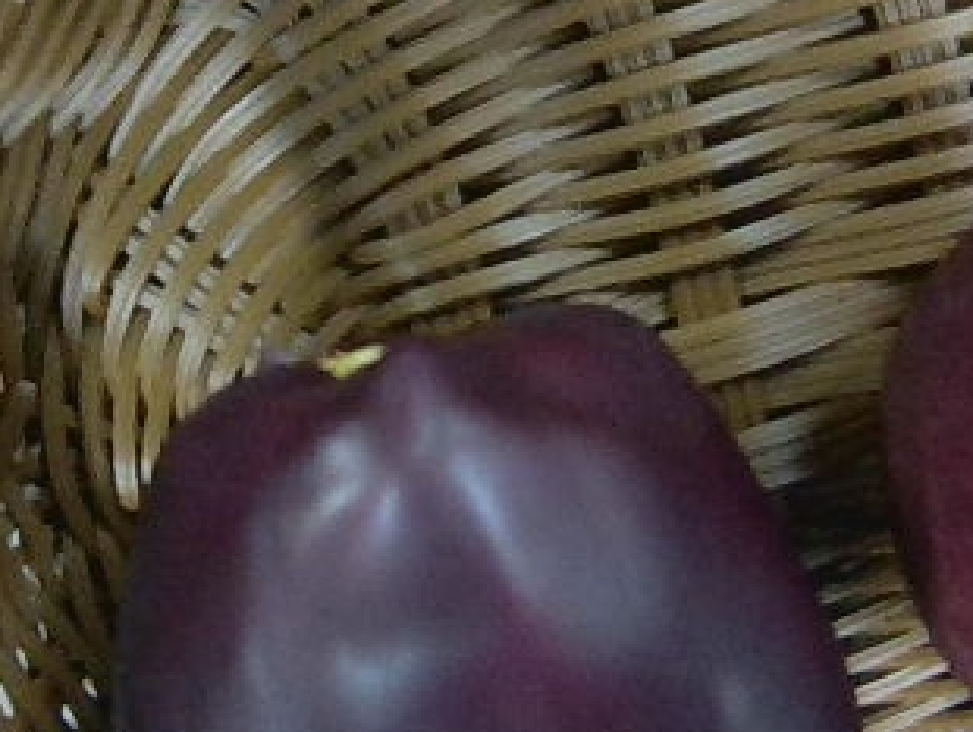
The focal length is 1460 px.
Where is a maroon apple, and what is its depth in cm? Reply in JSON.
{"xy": [488, 724], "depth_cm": 13.3}
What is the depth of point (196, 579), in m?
0.14
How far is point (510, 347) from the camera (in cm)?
14.4
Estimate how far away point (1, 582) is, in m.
0.19
